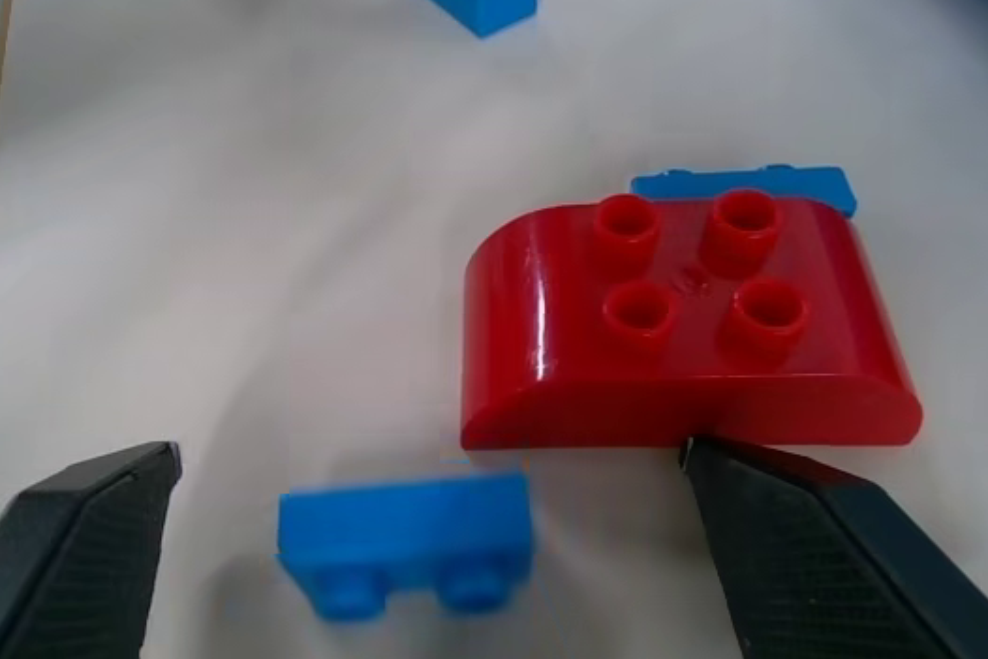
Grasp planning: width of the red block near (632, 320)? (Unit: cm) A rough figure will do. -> roughly 3 centimetres
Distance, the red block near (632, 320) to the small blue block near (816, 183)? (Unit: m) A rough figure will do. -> roughly 0.04 metres
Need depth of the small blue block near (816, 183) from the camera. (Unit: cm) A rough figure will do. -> roughly 11 centimetres
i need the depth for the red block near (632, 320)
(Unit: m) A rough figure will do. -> roughly 0.09 metres
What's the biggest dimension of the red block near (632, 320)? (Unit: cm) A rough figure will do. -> roughly 5 centimetres
